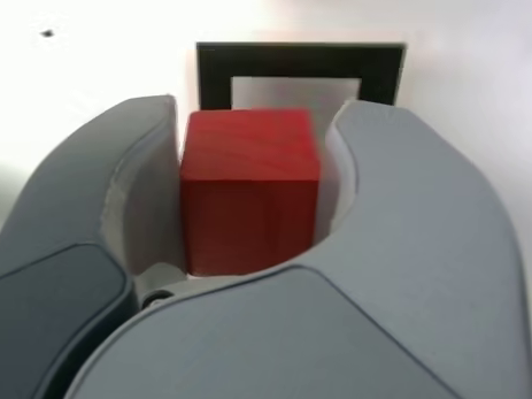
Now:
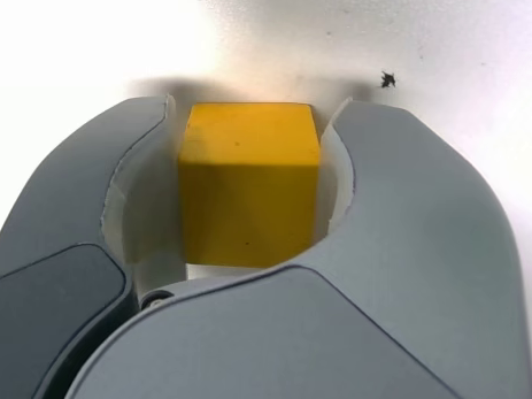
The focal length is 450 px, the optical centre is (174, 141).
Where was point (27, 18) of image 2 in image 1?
out of view
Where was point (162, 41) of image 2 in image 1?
out of view
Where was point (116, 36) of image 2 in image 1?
out of view
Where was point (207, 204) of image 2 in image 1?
out of view
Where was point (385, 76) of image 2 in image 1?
out of view
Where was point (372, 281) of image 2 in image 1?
on the gripper
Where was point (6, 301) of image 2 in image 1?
on the gripper
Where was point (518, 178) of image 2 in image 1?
out of view
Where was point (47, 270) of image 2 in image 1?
on the gripper
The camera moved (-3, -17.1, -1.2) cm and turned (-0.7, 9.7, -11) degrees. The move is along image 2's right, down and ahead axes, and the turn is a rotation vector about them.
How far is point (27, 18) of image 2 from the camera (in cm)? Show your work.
Same point in image 1: out of view, so can't triangulate
Estimated depth ~ 15.5 cm
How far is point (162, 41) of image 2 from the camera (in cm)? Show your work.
Same point in image 1: out of view, so can't triangulate
Estimated depth ~ 15.1 cm
